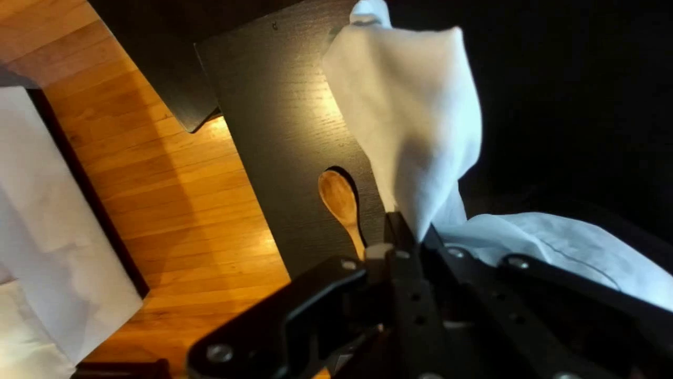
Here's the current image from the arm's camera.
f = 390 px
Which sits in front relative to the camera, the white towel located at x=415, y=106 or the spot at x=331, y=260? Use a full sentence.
Of the white towel located at x=415, y=106 and the spot at x=331, y=260, the camera is closer to the spot at x=331, y=260.
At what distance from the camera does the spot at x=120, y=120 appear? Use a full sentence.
The camera sees the spot at x=120, y=120 at a depth of 1528 mm.
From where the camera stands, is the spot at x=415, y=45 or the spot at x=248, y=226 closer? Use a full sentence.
Looking at the spot at x=415, y=45 and the spot at x=248, y=226, the camera sits closer to the spot at x=415, y=45.
